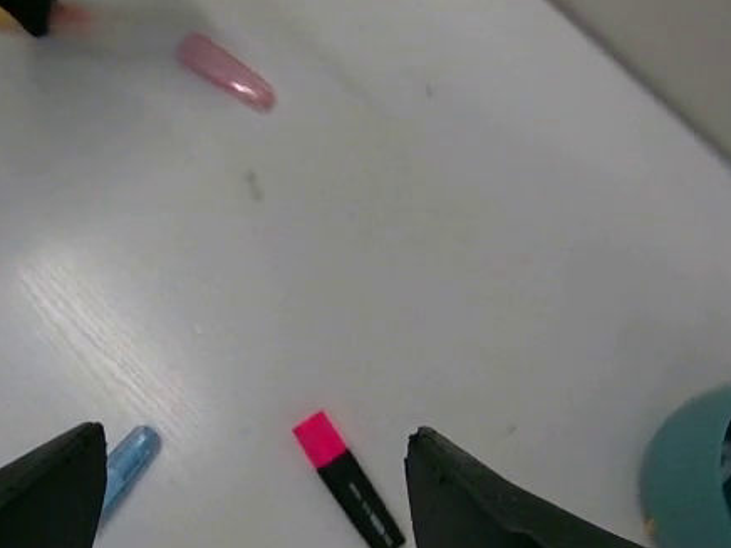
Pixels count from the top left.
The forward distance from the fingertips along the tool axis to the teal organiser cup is 11.0 cm.
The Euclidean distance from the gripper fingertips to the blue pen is 30.6 cm.
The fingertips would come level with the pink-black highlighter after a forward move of 13.5 cm.
